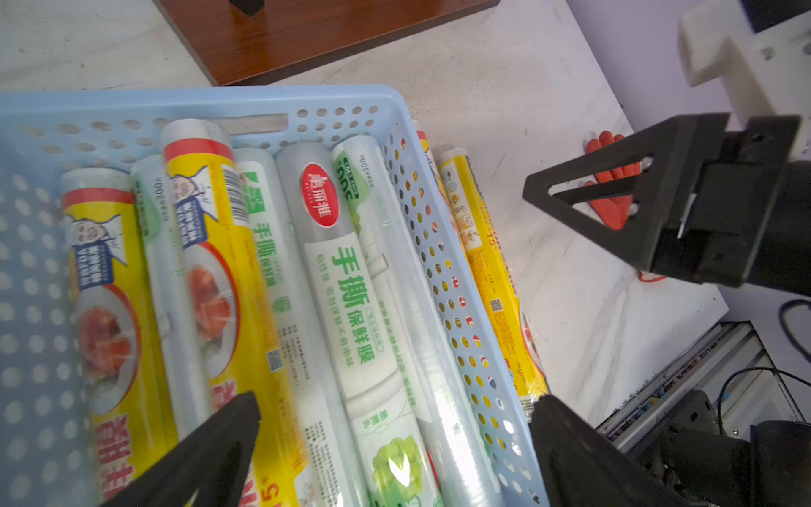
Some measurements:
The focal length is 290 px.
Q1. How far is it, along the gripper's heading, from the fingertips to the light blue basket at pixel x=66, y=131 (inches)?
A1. 4.5

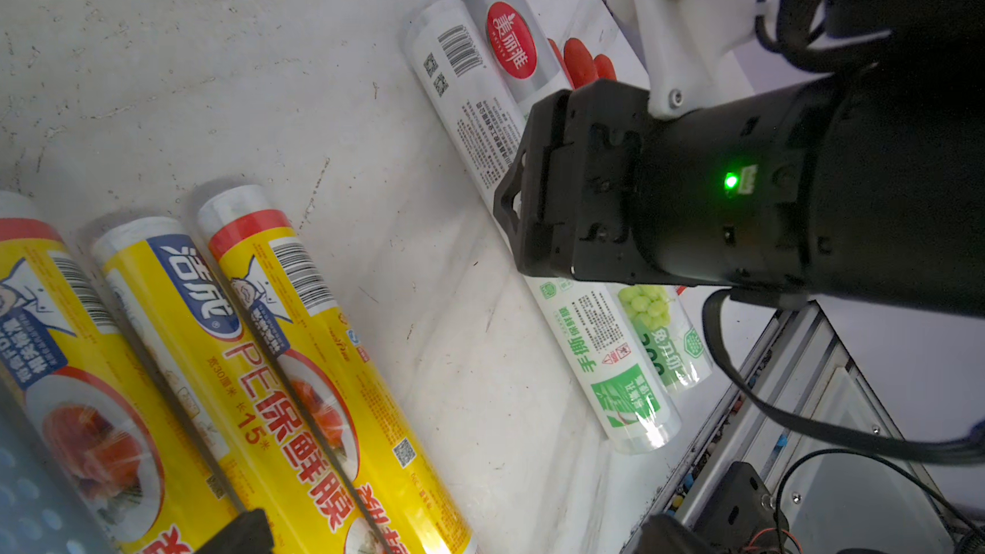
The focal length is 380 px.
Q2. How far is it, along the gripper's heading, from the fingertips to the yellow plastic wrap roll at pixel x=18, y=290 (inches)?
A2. 3.0

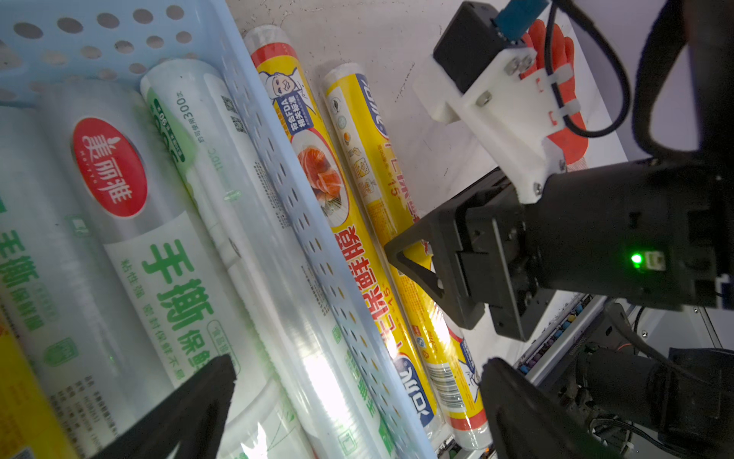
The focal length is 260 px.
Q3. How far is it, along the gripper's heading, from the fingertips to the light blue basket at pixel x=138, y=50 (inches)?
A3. 4.2

